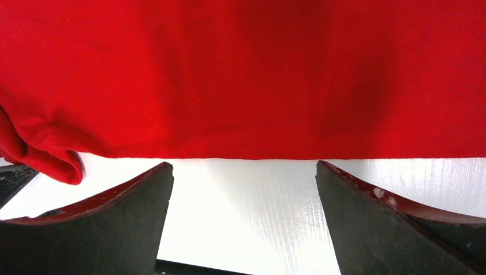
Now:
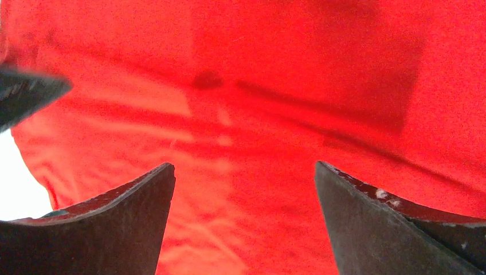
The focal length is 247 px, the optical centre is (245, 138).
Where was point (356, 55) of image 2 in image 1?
out of view
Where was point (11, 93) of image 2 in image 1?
out of view
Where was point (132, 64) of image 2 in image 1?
out of view
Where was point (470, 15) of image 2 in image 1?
out of view
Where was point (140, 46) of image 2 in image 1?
out of view
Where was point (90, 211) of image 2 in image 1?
on the gripper
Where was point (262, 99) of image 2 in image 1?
out of view
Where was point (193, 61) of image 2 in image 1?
out of view
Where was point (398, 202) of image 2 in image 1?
on the gripper
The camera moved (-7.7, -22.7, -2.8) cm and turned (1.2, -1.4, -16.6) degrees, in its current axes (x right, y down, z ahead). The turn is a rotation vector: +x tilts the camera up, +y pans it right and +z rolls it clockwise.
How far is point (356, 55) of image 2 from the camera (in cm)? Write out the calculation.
In image 1: out of view, so can't triangulate
Estimated depth ≈ 14.3 cm
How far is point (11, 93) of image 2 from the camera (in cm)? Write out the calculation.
In image 1: out of view, so can't triangulate
Estimated depth ≈ 21.6 cm
